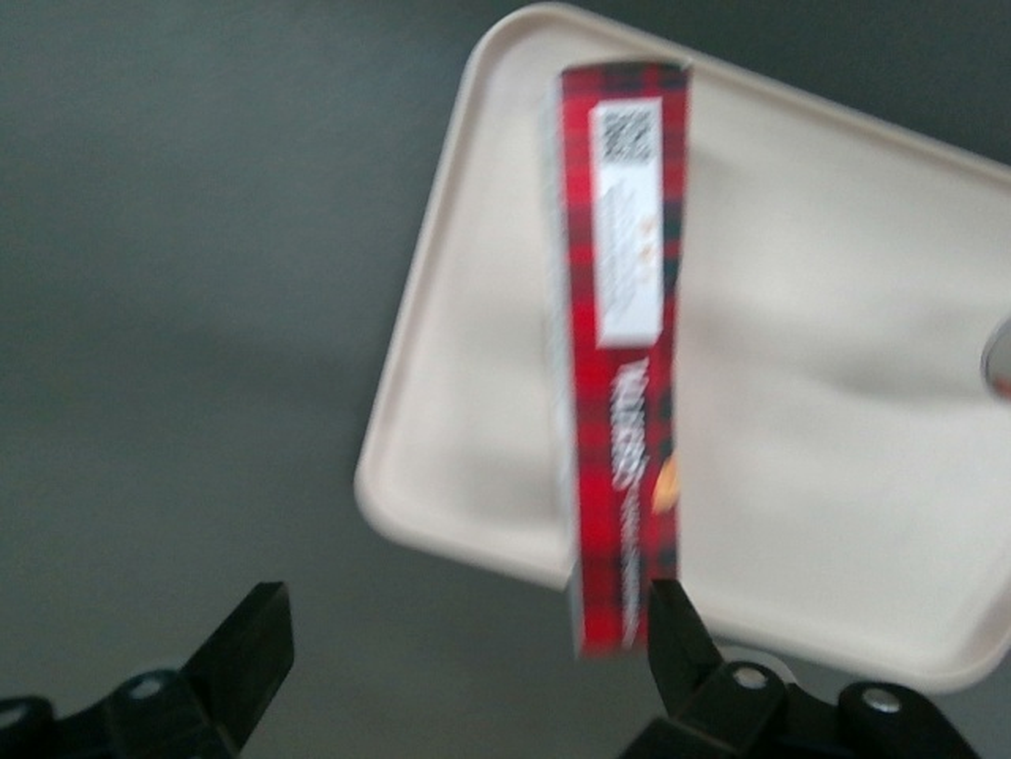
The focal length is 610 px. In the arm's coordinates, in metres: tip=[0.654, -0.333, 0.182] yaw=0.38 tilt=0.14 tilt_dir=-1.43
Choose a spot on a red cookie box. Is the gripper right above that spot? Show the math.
Red cookie box: pixel (623, 350)
Spot straight below the gripper: (495, 393)
Gap right in the image ≈ 0.052 m
Gap up in the image ≈ 0.045 m
Image right, in the arm's axes = (cos(yaw), sin(yaw)) = (cos(0.38), sin(0.38)) = (0.929, 0.371)
Image up, in the arm's axes = (-sin(yaw), cos(yaw)) = (-0.371, 0.929)
Move = gap right × image right + gap up × image up = 0.052 × (0.929, 0.371) + 0.045 × (-0.371, 0.929) = (0.032, 0.061) m
Target = tip + move = (0.654, -0.333) + (0.032, 0.061) = (0.686, -0.272) m
Distance to move = √(0.032² + 0.061²) = 0.069 m
Lined up (within 0.02 m)? 0.069 ≥ 0.02, so no
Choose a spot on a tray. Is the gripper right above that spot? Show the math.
Tray: pixel (474, 364)
Spot straight below the gripper: (495, 393)
Gap right in the image ≈ -0.010 m
Gap up in the image ≈ 0.016 m
Image right, in the arm's axes = (cos(yaw), sin(yaw)) = (cos(0.38), sin(0.38)) = (0.929, 0.371)
Image up, in the arm's axes = (-sin(yaw), cos(yaw)) = (-0.371, 0.929)
Move = gap right × image right + gap up × image up = -0.010 × (0.929, 0.371) + 0.016 × (-0.371, 0.929) = (-0.015, 0.011) m
Target = tip + move = (0.654, -0.333) + (-0.015, 0.011) = (0.639, -0.322) m
Distance to move = √((-0.015)² + 0.011²) = 0.019 m
Lined up (within 0.02 m)? 0.019 < 0.02, so yes
